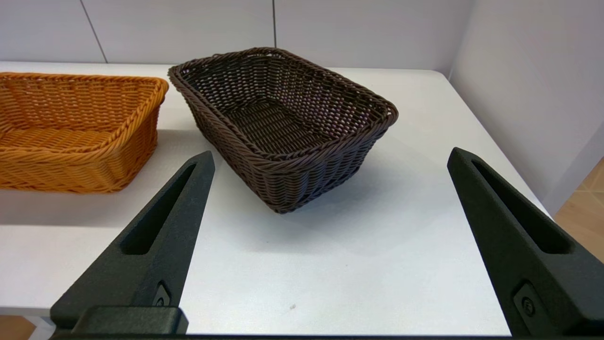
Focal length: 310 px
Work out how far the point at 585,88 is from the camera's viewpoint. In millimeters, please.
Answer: 358 millimeters
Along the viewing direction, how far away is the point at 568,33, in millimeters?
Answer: 382 millimeters
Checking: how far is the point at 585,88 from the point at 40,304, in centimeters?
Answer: 60.3 centimeters
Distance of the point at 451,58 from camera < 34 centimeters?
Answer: no
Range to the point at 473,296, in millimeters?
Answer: 269 millimeters
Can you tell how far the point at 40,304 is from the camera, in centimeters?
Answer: 25.6 centimeters
